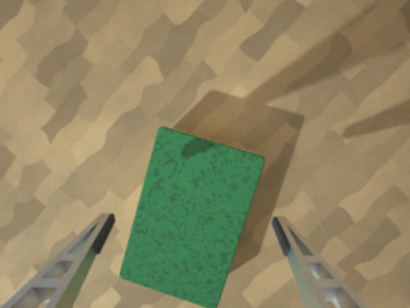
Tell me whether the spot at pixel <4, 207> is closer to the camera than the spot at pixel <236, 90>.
no
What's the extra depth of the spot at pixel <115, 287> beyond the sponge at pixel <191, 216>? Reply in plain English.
The extra depth of the spot at pixel <115, 287> over the sponge at pixel <191, 216> is 4.0 centimetres.
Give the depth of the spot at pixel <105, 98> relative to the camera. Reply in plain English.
The spot at pixel <105, 98> is at a depth of 16.4 centimetres.
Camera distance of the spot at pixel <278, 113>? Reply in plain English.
The camera's distance to the spot at pixel <278, 113> comes out to 15.3 centimetres.
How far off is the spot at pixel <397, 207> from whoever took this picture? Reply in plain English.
The camera is separated from the spot at pixel <397, 207> by 14.9 centimetres.
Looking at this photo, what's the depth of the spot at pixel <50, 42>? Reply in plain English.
The spot at pixel <50, 42> is at a depth of 16.5 centimetres.
